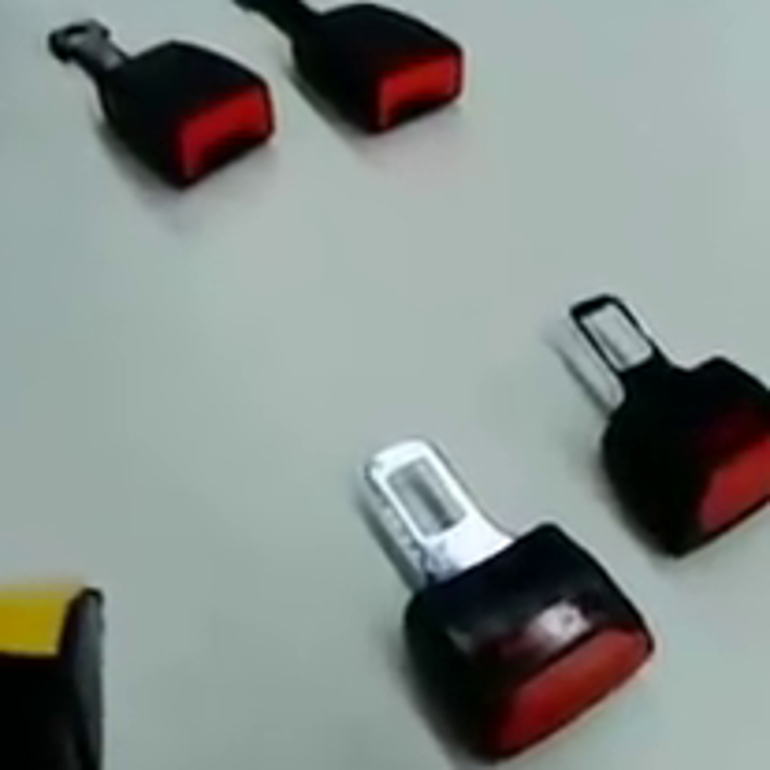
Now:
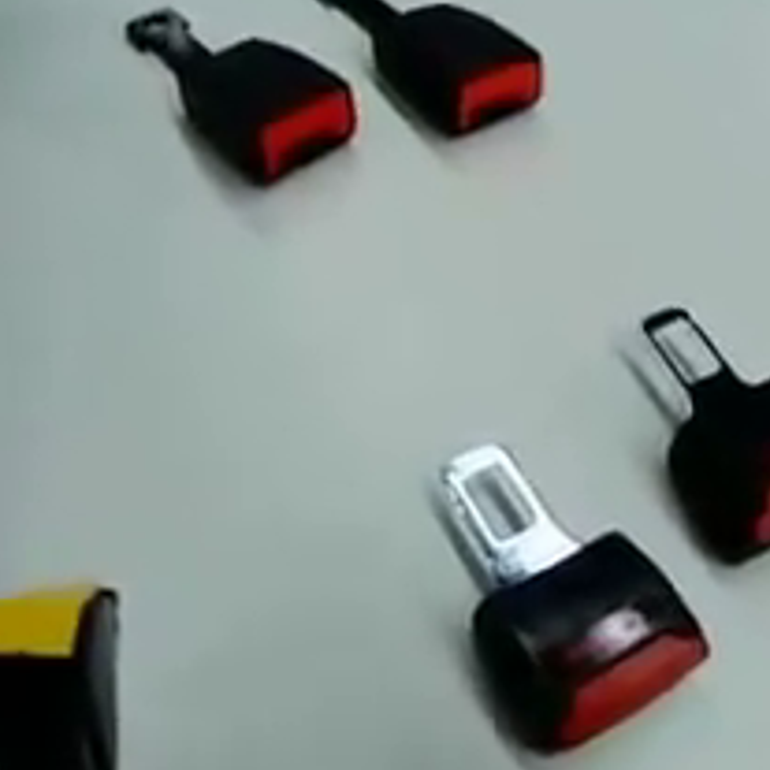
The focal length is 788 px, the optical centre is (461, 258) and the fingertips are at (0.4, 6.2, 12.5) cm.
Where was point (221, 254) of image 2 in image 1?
[140, 256]
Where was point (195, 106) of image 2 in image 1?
[114, 111]
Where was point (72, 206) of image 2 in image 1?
out of view
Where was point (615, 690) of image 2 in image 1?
[558, 688]
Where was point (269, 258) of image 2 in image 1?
[189, 258]
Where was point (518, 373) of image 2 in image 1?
[445, 367]
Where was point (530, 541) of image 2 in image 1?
[459, 536]
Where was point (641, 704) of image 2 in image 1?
[587, 704]
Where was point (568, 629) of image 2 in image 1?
[504, 626]
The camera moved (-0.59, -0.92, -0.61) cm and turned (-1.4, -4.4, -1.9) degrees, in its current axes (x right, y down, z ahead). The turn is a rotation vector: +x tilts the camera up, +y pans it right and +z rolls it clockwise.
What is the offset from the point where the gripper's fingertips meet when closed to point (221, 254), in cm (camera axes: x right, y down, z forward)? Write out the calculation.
Match in image 1: (140, 256)
Lens distortion: large, but it has little effect on this depth
With the camera's turn undone = (140, 256) rotated by (1.4, 4.4, 1.9) degrees = (209, 228)
Shift in y = 228 - 254 = -26 px
Pixels from centre = 228 - 258 = -30 px
Depth = (focal length · move down - pixels from centre · move ahead) / shift = (788 · (-0.92) - (-30) · (-0.61)) / (-26) = (-724.96 - 18.3) / (-26) = -743.26 / (-26) = 28.6 cm
Right of the camera ≈ -9.0 cm
Down from the camera ≈ -0.1 cm
Offset = (right, down, depth) - fingertips = (-9.0, -0.1, 28.6) - (0.4, 6.2, 12.5) = (-9.4, -6.3, 16.1) cm
Is that point where the fingertips would close? no
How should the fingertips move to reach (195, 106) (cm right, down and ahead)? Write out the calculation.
Match in image 1: (114, 111)
Lens distortion: too large to triangulate
Depth by eye ≈ 31.1 cm
Right of the camera ≈ -11.1 cm
Down from the camera ≈ -6.4 cm
Offset = (right, down, depth) - fingertips = (-11.1, -6.4, 31.1) - (0.4, 6.2, 12.5) = (-11.5, -12.6, 18.6) cm
Is that point where the fingertips would close? no
